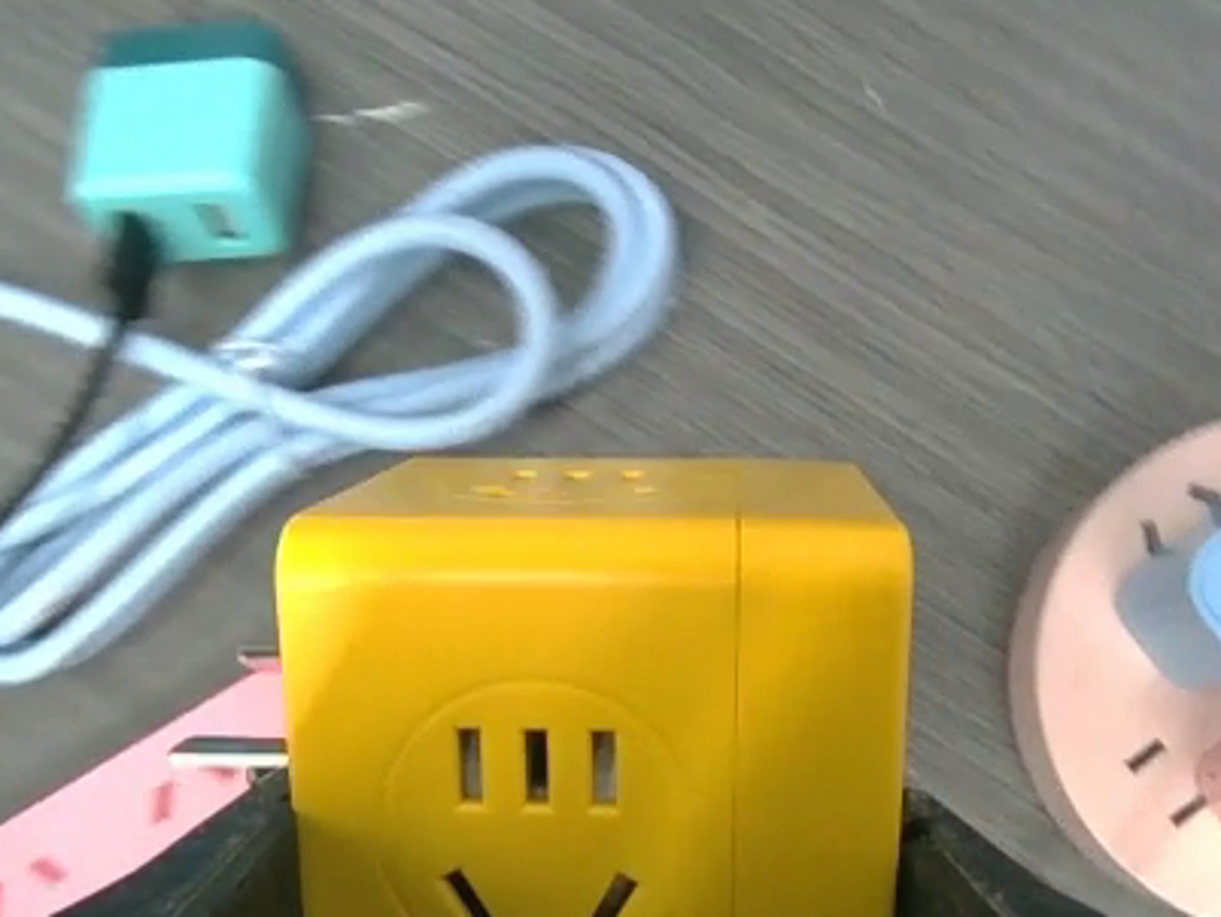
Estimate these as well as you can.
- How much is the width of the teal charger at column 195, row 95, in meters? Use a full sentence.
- The physical width of the teal charger at column 195, row 95 comes out to 0.047m.
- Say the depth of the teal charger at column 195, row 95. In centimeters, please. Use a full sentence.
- The camera is separated from the teal charger at column 195, row 95 by 27.3cm.
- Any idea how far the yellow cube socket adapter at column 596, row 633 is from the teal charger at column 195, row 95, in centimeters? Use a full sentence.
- The Euclidean distance from the yellow cube socket adapter at column 596, row 633 to the teal charger at column 195, row 95 measures 21.1cm.
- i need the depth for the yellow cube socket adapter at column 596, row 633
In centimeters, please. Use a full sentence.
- The yellow cube socket adapter at column 596, row 633 has a depth from the camera of 11.9cm.
